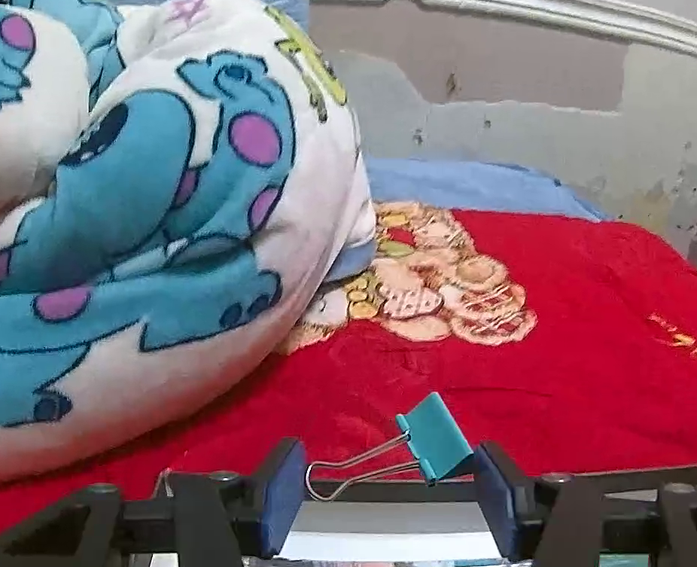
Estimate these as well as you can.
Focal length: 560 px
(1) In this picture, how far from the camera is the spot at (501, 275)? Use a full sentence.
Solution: The spot at (501, 275) has a depth from the camera of 0.537 m.
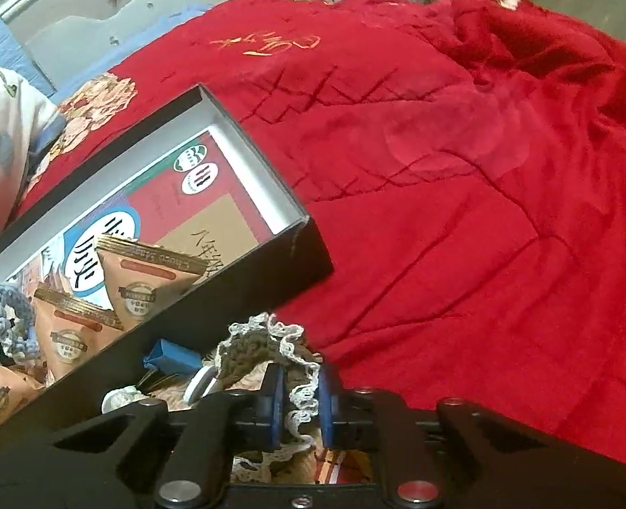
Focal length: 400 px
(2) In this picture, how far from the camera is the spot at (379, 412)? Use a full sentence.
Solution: The spot at (379, 412) has a depth from the camera of 0.085 m.
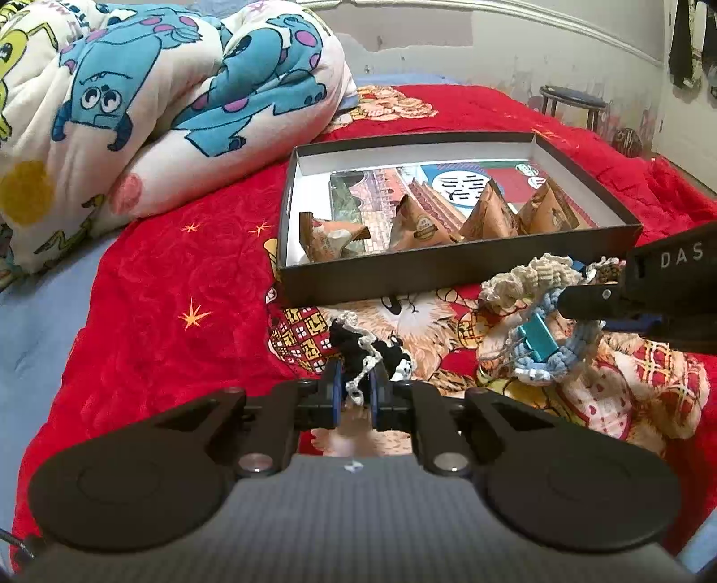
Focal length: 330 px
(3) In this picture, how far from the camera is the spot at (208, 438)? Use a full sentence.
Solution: The spot at (208, 438) has a depth from the camera of 0.064 m.
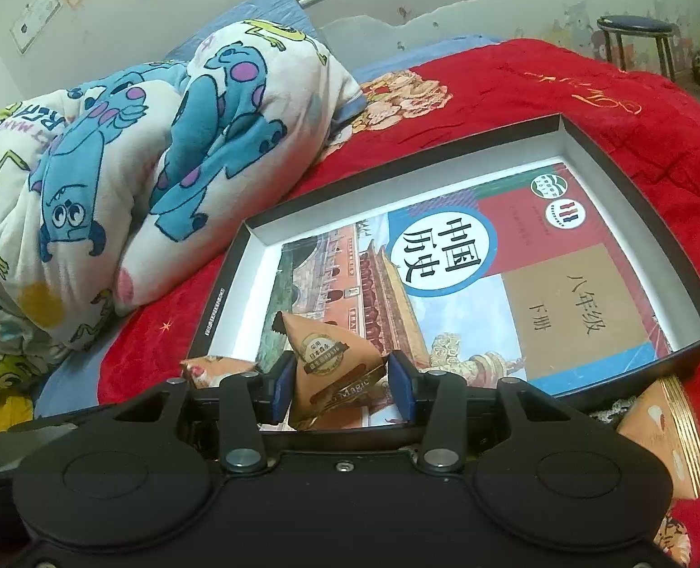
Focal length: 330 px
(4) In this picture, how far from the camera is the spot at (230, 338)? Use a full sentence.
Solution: The spot at (230, 338) has a depth from the camera of 0.267 m.
